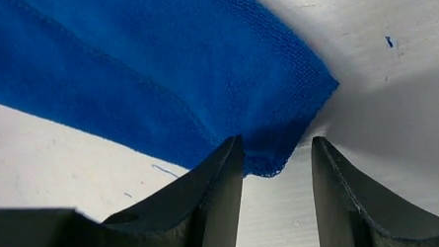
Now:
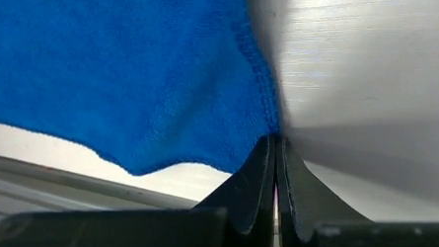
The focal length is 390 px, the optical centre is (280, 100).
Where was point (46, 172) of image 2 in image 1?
out of view
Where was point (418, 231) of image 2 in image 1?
on the gripper
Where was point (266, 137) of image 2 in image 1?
on the gripper
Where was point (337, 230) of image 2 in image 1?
on the gripper
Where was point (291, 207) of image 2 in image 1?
on the gripper
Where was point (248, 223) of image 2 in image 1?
on the gripper
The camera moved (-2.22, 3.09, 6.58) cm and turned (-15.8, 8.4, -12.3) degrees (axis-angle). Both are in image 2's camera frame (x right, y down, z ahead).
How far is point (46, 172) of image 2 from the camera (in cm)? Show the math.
Same point in image 1: out of view, so can't triangulate
Depth by eye ≈ 25.9 cm
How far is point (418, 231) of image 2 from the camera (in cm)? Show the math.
Same point in image 1: it moves with the camera, so can't triangulate
Depth by eye ≈ 3.3 cm
